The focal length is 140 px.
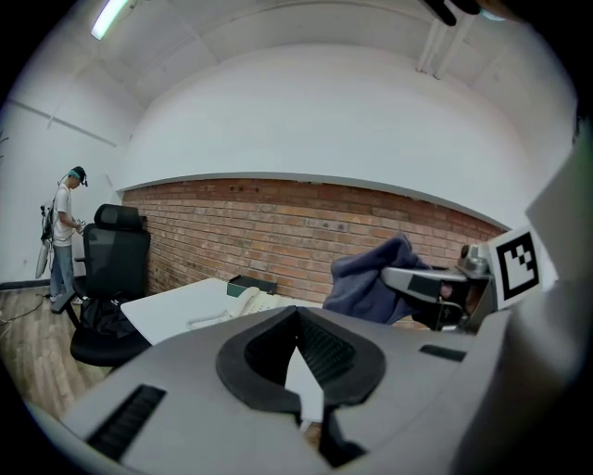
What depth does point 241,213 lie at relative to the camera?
86.1 cm

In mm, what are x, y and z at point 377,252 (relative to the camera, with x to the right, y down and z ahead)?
(110, 22, 173)

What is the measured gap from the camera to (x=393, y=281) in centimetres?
15.5

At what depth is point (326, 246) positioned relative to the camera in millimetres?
766

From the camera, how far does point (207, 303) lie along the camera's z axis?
1.802 feet

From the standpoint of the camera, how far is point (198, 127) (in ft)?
2.669

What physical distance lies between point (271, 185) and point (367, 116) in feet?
2.324

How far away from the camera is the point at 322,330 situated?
0.249ft

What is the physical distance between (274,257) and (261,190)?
0.424 metres

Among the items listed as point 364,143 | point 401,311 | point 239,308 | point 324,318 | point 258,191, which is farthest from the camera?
point 258,191

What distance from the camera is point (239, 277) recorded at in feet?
2.588

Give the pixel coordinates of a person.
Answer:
(63, 237)

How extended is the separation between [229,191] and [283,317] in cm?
98.7

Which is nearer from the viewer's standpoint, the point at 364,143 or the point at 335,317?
the point at 335,317

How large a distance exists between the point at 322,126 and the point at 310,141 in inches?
4.83

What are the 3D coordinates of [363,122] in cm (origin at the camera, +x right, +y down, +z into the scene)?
(37.6, -63.7, 60.8)

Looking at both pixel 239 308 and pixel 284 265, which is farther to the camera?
pixel 284 265

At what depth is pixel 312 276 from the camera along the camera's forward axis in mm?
772
